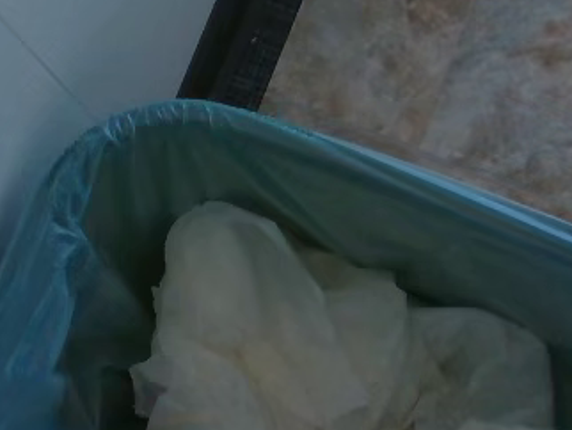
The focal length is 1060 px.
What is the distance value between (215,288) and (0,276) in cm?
15.6

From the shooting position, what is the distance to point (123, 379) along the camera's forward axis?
596mm

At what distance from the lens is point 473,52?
0.91 m

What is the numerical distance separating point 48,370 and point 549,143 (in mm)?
564

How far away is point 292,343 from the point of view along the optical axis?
22.94 inches

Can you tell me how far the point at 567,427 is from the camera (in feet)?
2.08

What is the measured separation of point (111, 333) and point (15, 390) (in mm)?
103

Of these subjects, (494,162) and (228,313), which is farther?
(494,162)

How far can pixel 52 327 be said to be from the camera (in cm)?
44.6

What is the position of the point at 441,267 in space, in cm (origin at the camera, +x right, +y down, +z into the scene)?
(8.0, 2.7, 55.2)

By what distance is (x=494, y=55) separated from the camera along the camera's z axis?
909mm

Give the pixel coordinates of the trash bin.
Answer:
[215,134]

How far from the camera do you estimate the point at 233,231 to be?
1.800 feet

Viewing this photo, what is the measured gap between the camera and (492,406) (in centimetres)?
61.4

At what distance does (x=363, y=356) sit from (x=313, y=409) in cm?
4.1

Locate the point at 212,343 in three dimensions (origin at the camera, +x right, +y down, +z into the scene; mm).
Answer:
(-39, 69, 568)
